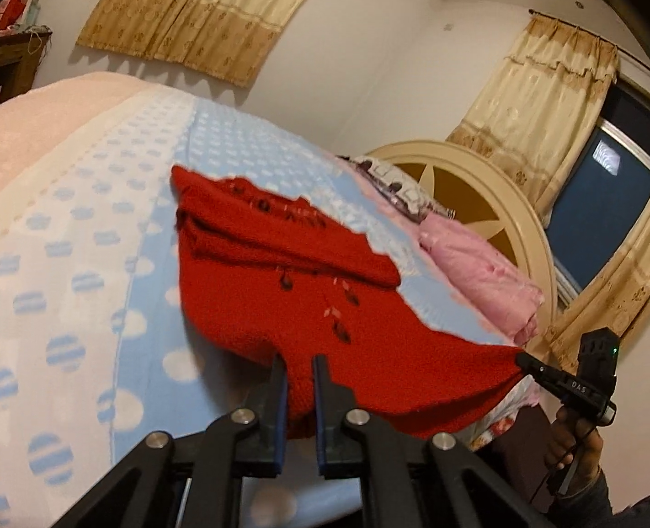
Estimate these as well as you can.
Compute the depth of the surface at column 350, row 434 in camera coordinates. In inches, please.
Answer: About 2.7 in.
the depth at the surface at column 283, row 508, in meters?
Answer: About 0.118 m.
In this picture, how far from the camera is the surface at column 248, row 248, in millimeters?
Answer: About 329 mm.
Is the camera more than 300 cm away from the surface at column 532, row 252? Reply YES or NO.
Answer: NO.
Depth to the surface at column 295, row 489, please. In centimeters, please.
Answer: About 13.2 cm.
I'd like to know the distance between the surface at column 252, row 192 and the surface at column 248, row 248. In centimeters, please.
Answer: About 18.5 cm.
